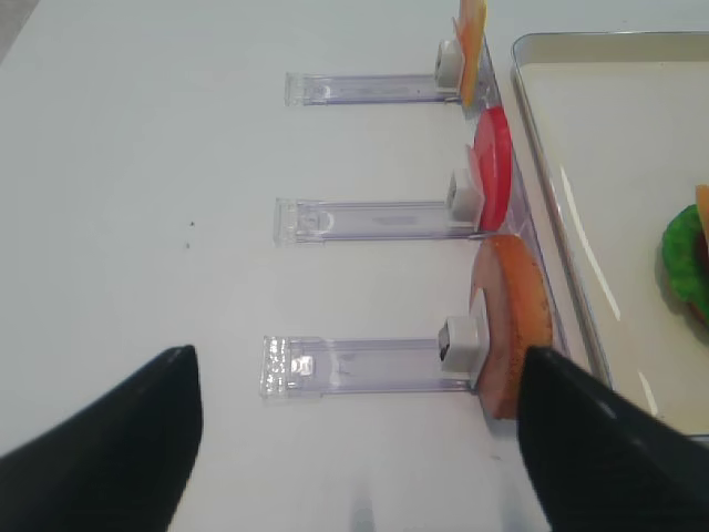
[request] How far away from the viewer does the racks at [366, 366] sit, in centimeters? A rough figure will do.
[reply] 34
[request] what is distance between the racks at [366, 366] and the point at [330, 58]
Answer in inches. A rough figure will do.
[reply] 13
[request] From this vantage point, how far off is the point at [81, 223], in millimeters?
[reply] 419
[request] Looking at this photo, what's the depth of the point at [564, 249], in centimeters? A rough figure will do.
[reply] 37
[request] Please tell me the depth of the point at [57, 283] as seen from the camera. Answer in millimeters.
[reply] 389
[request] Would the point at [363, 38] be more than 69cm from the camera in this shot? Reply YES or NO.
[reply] NO
